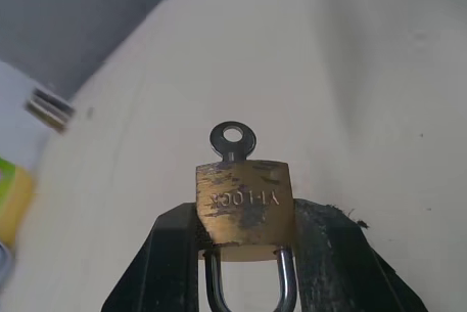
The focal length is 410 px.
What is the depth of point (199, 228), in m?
0.093
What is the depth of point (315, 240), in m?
0.079
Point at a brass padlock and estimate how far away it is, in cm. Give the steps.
Position in the image: (244, 196)
Opposite edges: (206, 230), (293, 226)
Size in pixels = √((293 - 206)² + (230 - 226)²) = 87 px
True size ≈ 2.0 cm
Depth = focal length × true size / size in pixels = 410 × 2.0 / 87 = 9.4 cm
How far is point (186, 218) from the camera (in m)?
0.085
